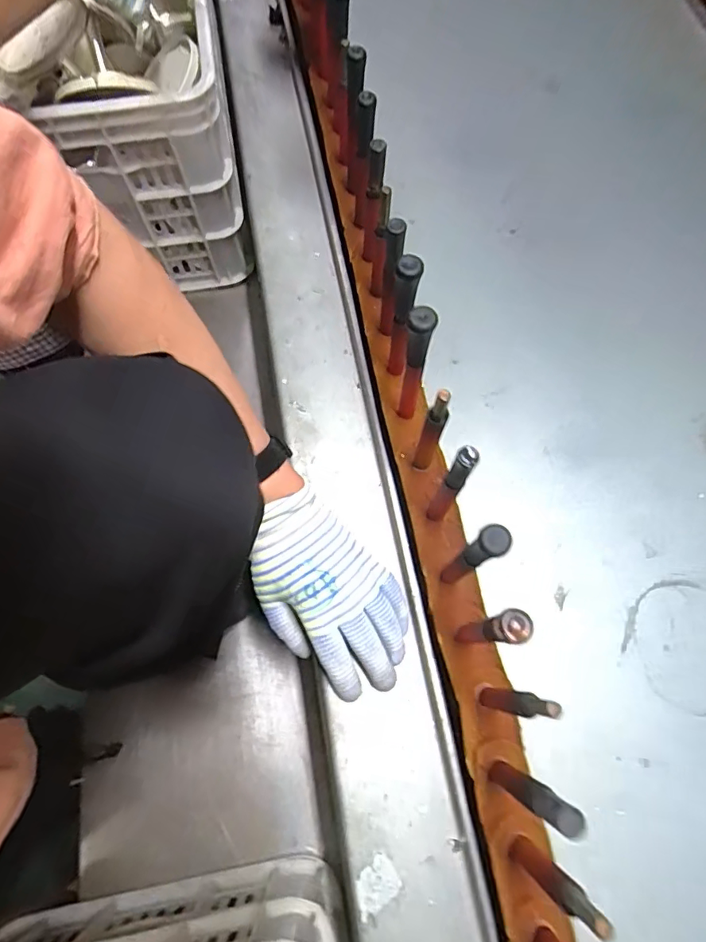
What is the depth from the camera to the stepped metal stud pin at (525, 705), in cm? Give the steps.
Edge pixels: (478, 695), (562, 713)
True span across the view ≈ 6.1 cm
Span in pixels = √((562 − 478)² + (713 − 695)²) = 86 px
Focal length ≈ 500 px
Depth = focal length × true span / span in pixels = 500 × 6.1 / 86 = 35.5 cm
